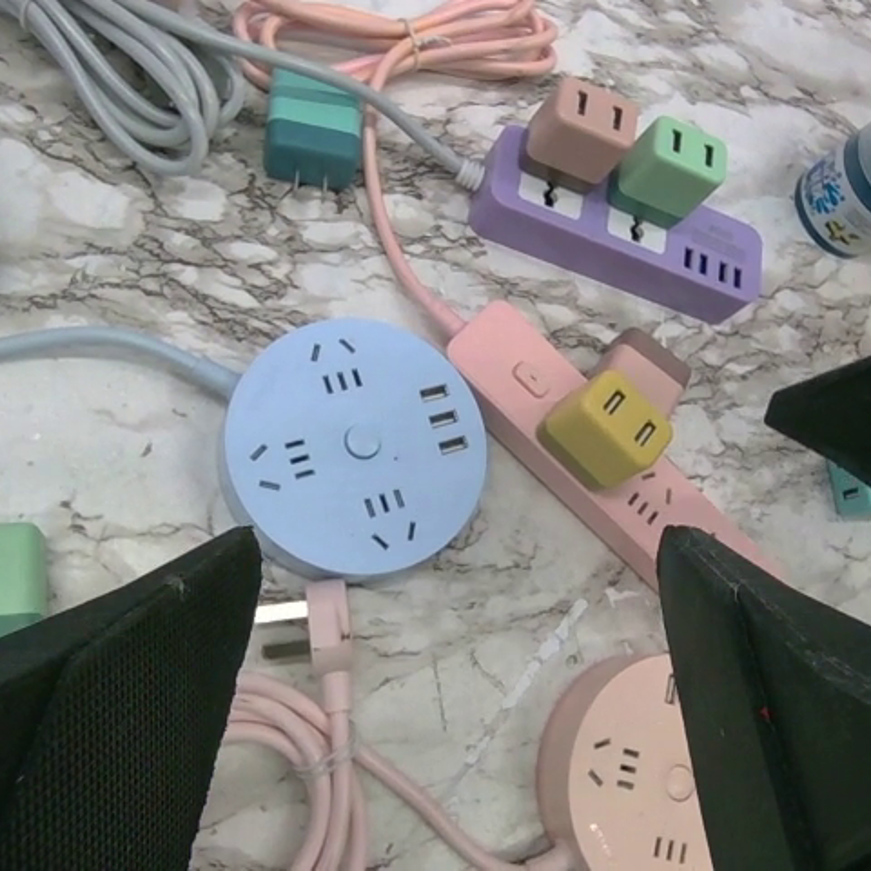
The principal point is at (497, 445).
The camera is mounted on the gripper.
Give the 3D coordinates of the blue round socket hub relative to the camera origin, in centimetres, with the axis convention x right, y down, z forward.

(-5.9, -0.8, 32.0)

